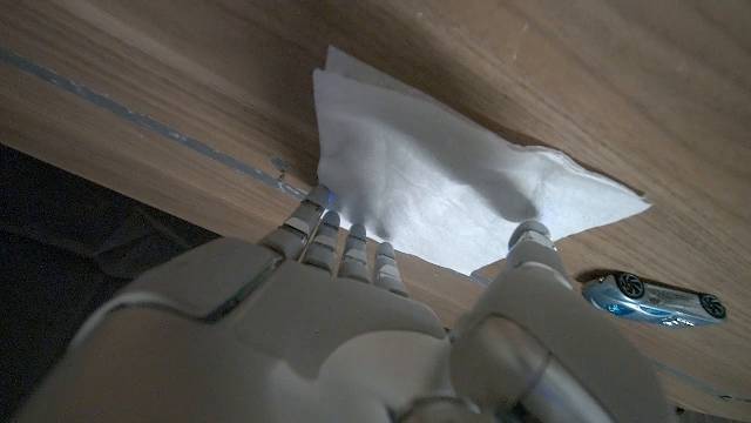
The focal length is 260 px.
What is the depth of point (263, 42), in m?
0.105
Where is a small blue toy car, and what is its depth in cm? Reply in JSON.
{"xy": [651, 297], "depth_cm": 15.9}
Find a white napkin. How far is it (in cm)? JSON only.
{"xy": [434, 165], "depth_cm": 11.9}
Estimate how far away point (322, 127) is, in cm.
12.2
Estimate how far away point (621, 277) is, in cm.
16.3
